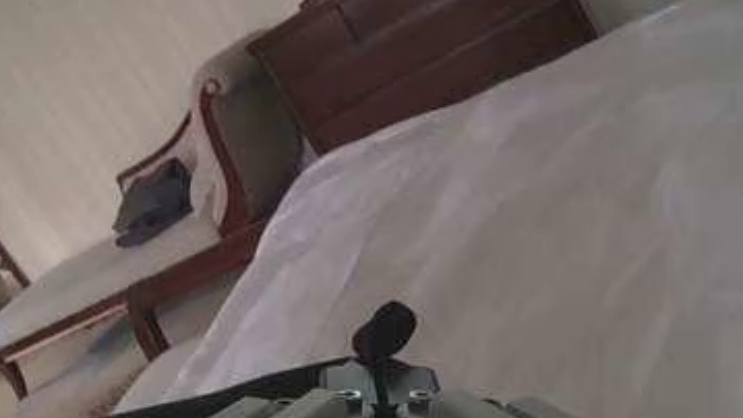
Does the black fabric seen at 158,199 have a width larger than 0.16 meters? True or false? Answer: true
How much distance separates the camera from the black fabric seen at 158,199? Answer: 3.45 meters
